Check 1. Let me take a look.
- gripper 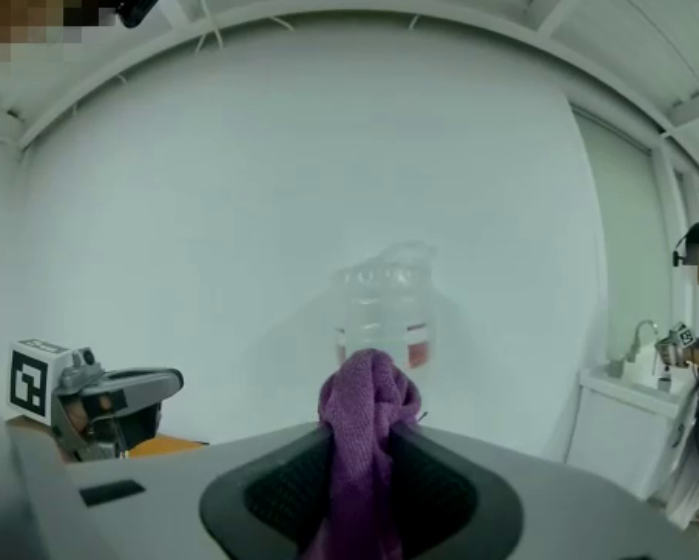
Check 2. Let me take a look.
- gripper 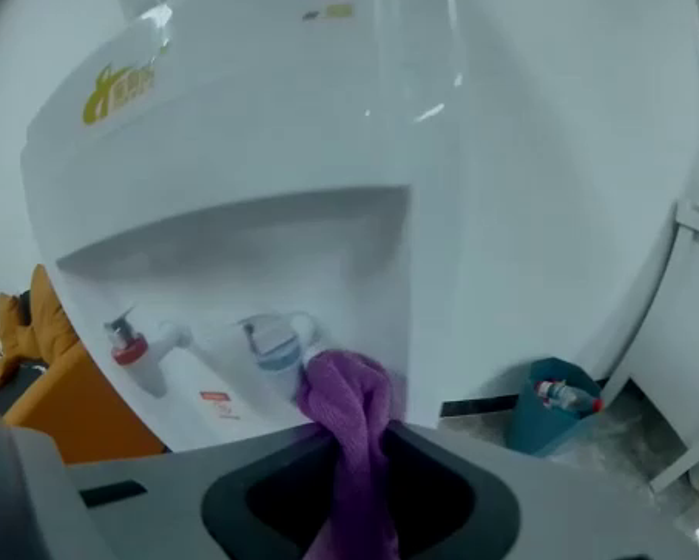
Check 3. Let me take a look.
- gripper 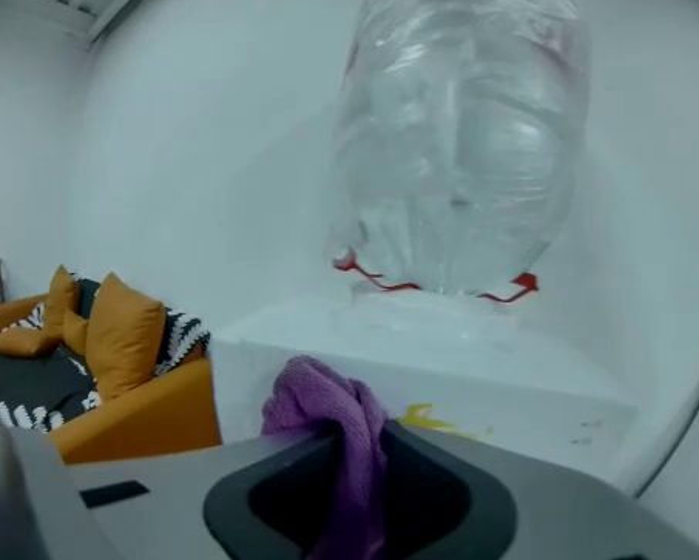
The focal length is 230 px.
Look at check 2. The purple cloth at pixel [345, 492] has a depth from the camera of 0.080 metres.
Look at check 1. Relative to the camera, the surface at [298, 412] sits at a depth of 0.805 metres.
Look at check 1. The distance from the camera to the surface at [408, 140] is 0.913 metres.
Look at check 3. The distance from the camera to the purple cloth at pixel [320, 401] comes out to 0.094 metres.
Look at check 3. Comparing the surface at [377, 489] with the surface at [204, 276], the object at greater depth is the surface at [204, 276].
